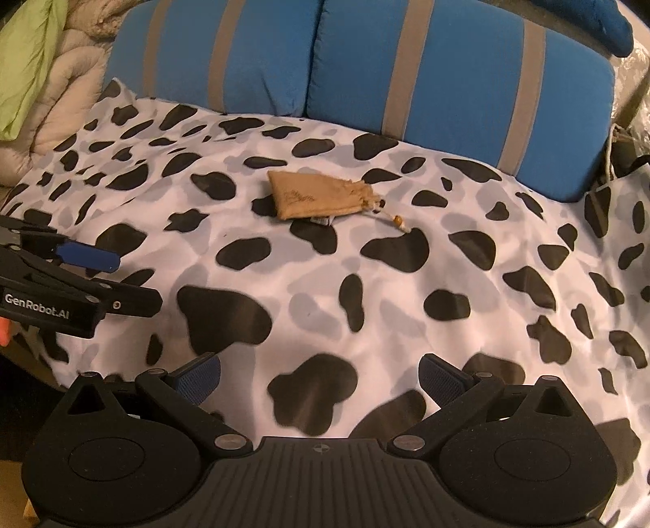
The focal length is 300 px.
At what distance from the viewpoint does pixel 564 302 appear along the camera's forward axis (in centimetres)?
30.0

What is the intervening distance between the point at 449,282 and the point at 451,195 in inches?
7.17

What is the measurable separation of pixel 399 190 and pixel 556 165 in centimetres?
31.8

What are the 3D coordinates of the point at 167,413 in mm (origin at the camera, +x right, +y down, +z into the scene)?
(-40, 34, 66)

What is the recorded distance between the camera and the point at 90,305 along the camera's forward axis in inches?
4.21

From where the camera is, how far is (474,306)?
10.88 inches

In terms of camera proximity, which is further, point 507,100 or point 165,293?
point 507,100

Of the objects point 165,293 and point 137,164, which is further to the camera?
point 137,164

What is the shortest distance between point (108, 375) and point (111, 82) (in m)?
0.752

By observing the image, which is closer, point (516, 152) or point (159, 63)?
point (516, 152)

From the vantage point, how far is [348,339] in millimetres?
267

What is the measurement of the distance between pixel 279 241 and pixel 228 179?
0.157 m

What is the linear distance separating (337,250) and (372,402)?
0.173 metres

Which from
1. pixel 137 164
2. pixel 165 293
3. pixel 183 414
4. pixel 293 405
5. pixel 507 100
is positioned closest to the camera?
pixel 183 414

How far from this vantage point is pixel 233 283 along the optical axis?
1.001 feet

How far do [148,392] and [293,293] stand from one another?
0.754 ft

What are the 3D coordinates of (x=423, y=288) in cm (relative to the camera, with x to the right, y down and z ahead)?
(10.7, 0.5, 30.8)

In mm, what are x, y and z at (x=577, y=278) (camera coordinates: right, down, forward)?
(362, -6, 317)

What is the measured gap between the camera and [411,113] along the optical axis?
461 mm

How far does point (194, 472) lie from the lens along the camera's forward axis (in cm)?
4.6

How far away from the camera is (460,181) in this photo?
1.389 feet

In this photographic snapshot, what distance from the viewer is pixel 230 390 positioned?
0.781ft

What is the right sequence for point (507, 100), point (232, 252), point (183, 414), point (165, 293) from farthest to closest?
1. point (507, 100)
2. point (232, 252)
3. point (165, 293)
4. point (183, 414)
